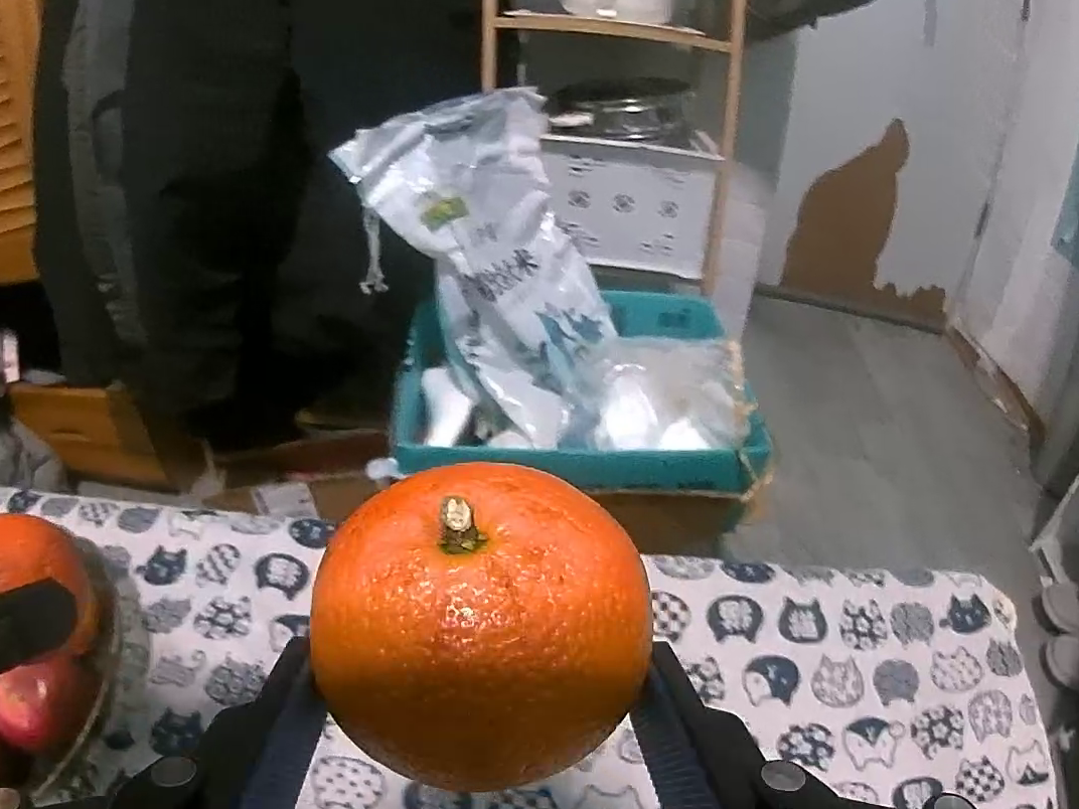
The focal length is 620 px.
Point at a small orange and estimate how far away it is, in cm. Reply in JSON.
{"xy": [478, 629], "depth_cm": 8.8}
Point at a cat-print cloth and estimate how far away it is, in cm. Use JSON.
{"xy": [892, 683], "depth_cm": 34.9}
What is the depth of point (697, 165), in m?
0.61
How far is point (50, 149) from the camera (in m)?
0.49
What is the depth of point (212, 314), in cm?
59.5
